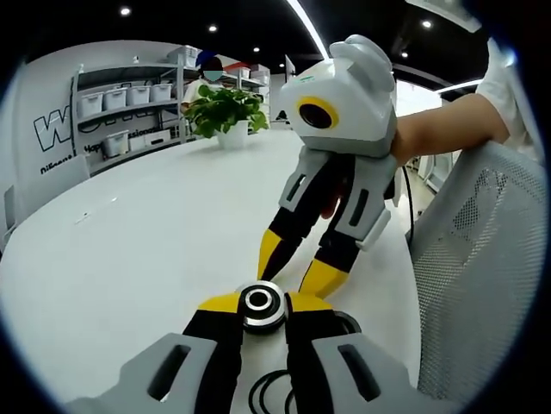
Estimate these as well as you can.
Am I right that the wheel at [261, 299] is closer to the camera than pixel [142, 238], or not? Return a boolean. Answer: true
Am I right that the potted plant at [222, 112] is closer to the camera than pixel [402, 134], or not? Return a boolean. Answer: false
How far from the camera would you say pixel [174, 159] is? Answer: I'd say 67.1 cm.
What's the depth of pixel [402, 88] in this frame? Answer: It's 350.0 cm away.
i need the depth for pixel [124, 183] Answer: It's 43.6 cm away.
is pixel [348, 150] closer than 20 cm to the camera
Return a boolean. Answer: true
